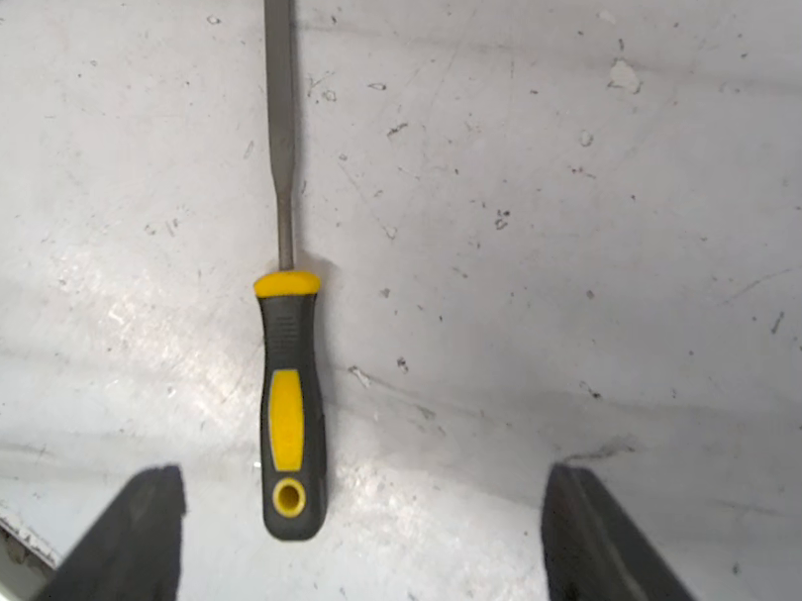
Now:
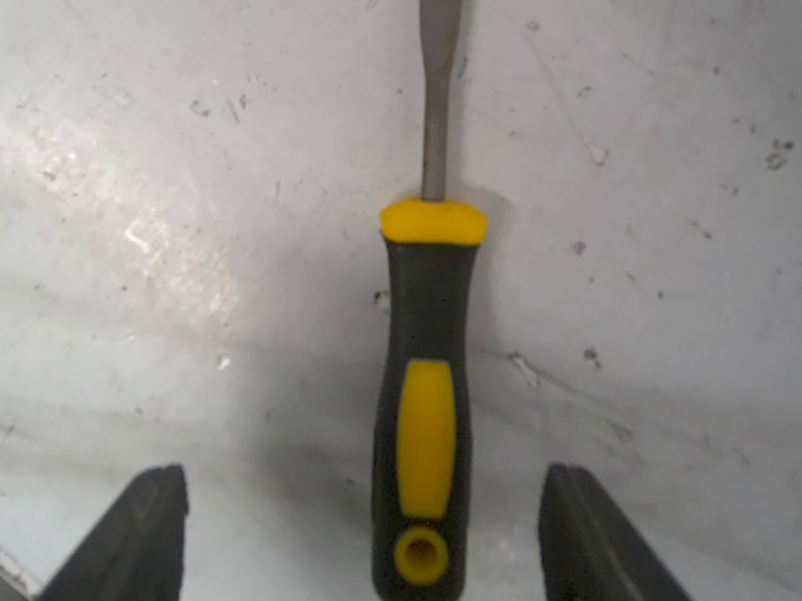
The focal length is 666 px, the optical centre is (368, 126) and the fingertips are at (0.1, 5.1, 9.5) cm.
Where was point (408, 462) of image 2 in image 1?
[277, 436]
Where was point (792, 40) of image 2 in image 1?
[500, 147]
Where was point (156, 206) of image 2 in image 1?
[127, 294]
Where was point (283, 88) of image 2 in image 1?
[198, 212]
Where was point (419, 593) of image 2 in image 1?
[290, 524]
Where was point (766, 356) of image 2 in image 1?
[513, 352]
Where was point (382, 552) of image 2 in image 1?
[266, 498]
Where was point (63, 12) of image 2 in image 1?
[68, 180]
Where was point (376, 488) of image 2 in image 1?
[261, 457]
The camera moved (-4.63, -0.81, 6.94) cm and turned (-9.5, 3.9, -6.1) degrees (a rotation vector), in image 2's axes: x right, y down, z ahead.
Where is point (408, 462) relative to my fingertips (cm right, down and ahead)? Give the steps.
Match in image 1: (277, 436)
Lens distortion: small
Corrected for the turn = (277, 436) rotated by (9.5, -3.9, 6.1) degrees = (212, 300)
Parallax in x = 212 − 408 = -196 px
Pixels from centre = 212 − 368 = -156 px
Depth = (focal length × move right − pixels from centre × move ahead) ÷ parallax = (666 × (-4.63) − (-156) × 6.94) ÷ (-196) = (-3083.58 − (-1082.64)) ÷ (-196) = -2000.94 ÷ (-196) = 10.2 cm
Right of the camera ≈ 0.6 cm
Down from the camera ≈ 4.8 cm
Offset = (right, down, depth) − fingertips = (0.6, 4.8, 10.2) − (0.1, 5.1, 9.5) = (0.5, -0.3, 0.7) cm
Between the fingers? maybe
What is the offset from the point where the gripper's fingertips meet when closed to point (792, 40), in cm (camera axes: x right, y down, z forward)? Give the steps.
Match in image 1: (500, 147)
Lens distortion: small
Corrected for the turn = (500, 147) rotated by (9.5, -3.9, 6.1) degrees = (457, 48)
Parallax in x = 457 − 792 = -335 px
Pixels from centre = 457 − 368 = 89 px
Depth = (focal length × move right − pixels from centre × move ahead) ÷ parallax = (666 × (-4.63) − 89 × 6.94) ÷ (-335) = (-3083.58 − 617.66) ÷ (-335) = -3701.24 ÷ (-335) = 11.0 cm
Right of the camera = (x − centre x) × depth ÷ focal length = (792 − 368) × 11.0 ÷ 666 = 7.0 cm
Down from the camera = (y − centre y) × depth ÷ focal length = (40 − 126) × 11.0 ÷ 666 = -1.4 cm
Offset = (right, down, depth) − fingertips = (7.0, -1.4, 11.0) − (0.1, 5.1, 9.5) = (6.9, -6.5, 1.5) cm
Between the fingers? no
